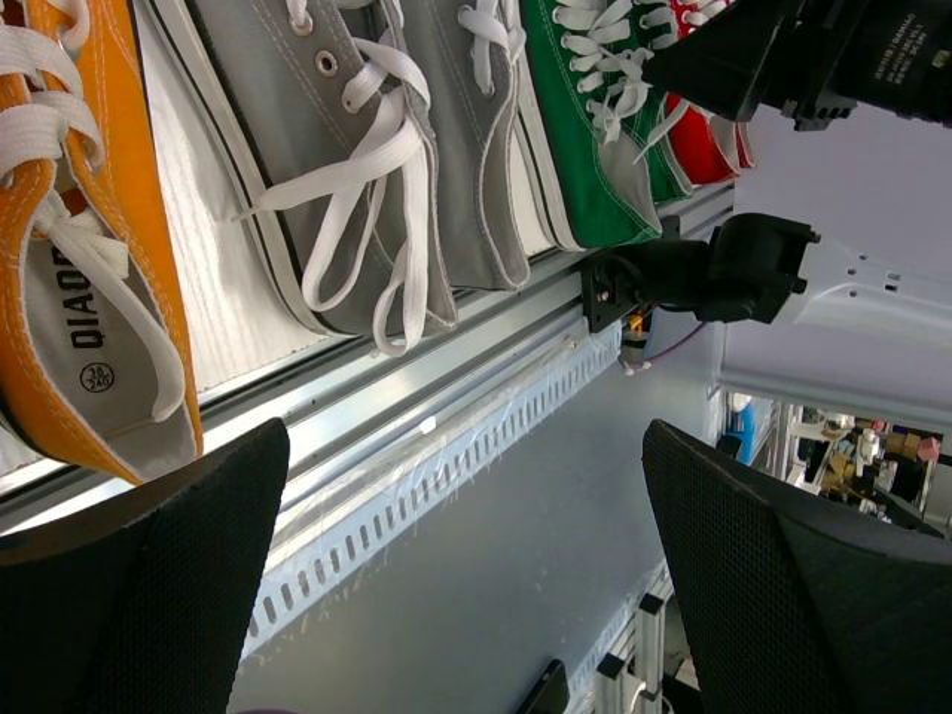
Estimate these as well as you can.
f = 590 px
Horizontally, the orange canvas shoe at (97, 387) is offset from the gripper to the left.
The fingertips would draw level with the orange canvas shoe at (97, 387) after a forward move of 4 cm.
